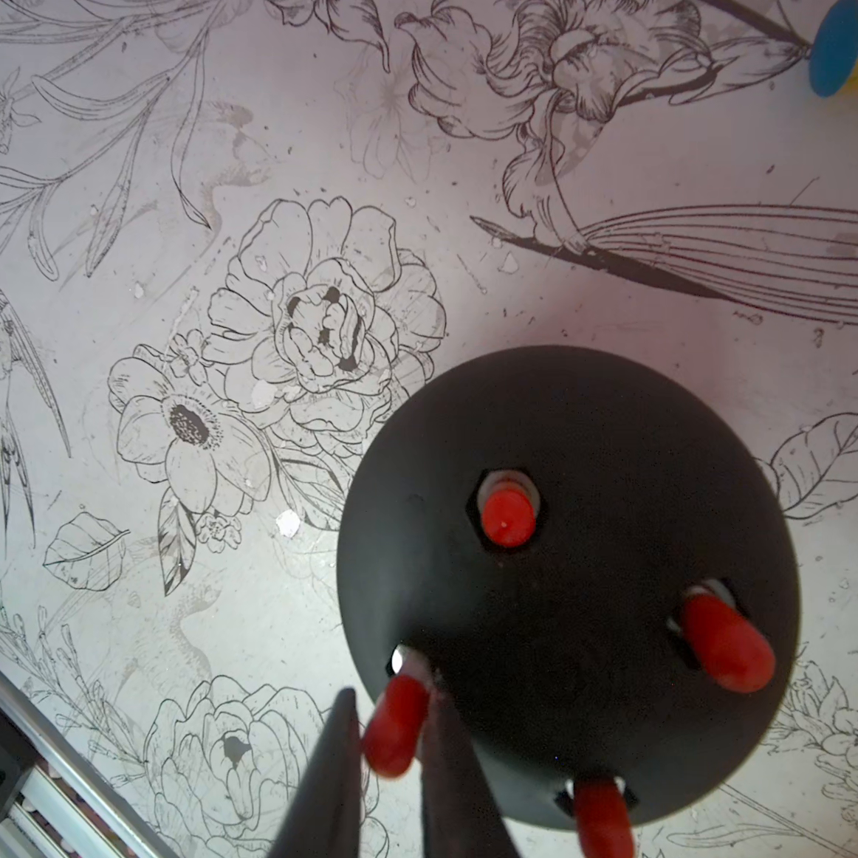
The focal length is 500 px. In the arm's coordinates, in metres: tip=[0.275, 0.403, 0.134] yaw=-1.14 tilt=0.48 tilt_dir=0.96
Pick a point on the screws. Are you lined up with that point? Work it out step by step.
Screws: at (402, 659)
Spot straight below the gripper: (389, 718)
Error right in the image ~ 0.000 m
Error up in the image ~ 0.008 m
Image right, in the arm's axes = (cos(yaw), sin(yaw)) = (cos(-1.14), sin(-1.14)) = (0.418, -0.909)
Image up, in the arm's axes = (-sin(yaw), cos(yaw)) = (0.909, 0.418)
Move = error right * image right + error up * image up = 0.000 * (0.418, -0.909) + 0.008 * (0.909, 0.418) = (0.007, 0.003) m
Goal = tip + move = (0.275, 0.403) + (0.007, 0.003) = (0.282, 0.406) m
Distance to move = sqrt(0.007**2 + 0.003**2) = 0.008 m
Lined up (within 0.02 m)? 0.008 < 0.02, so yes
